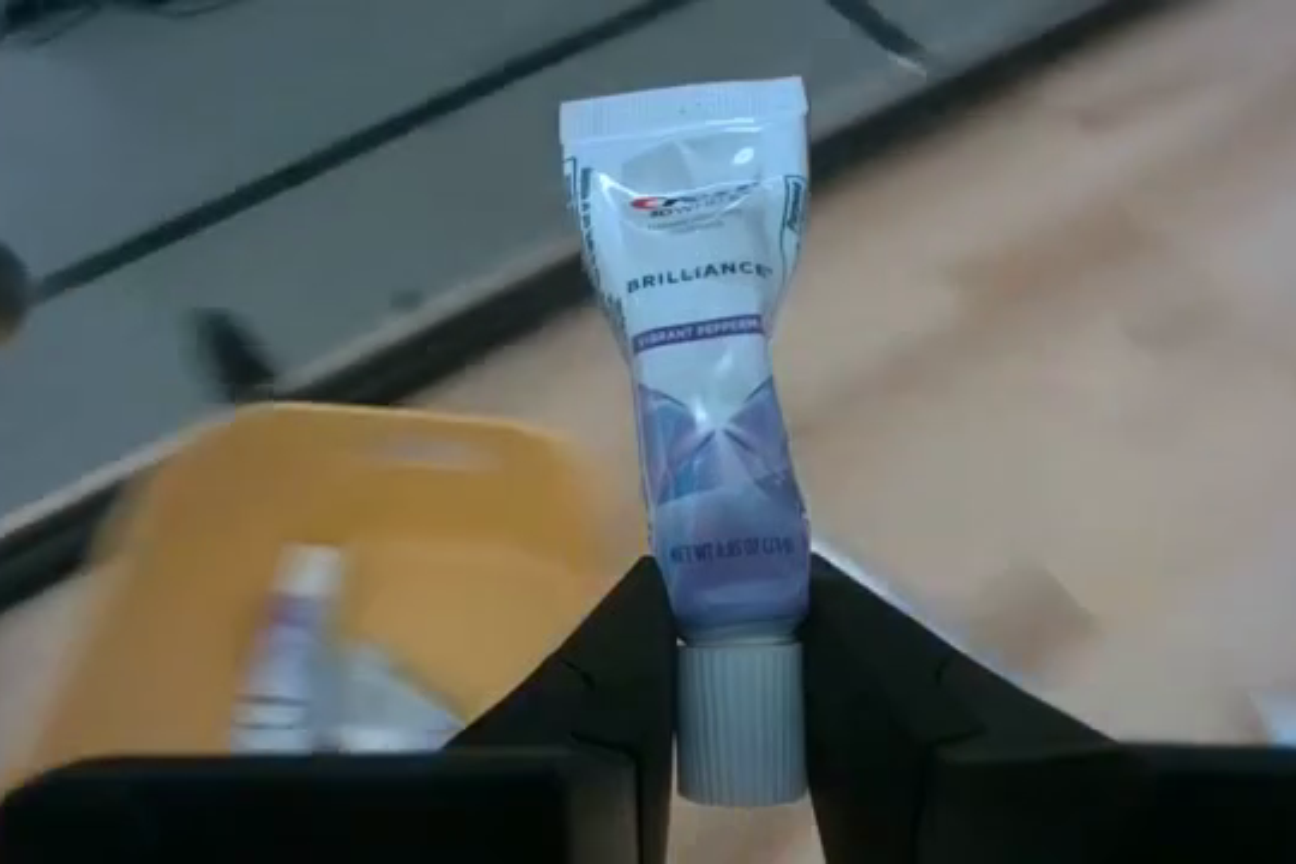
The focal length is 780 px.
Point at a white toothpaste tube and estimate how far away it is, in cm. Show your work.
Location: (714, 394)
Edges: (681, 88), (705, 803)
Size in pixels = √((705 - 681)² + (803 - 88)²) = 715 px
Real size ≈ 8.7 cm
Distance from the camera = focal length × real size / size in pixels = 780 × 8.7 / 715 = 9.5 cm
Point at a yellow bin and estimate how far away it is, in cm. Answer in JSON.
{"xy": [409, 541], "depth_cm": 30.2}
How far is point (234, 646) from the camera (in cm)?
27.1
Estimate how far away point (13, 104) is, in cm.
183.0
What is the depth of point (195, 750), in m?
0.255
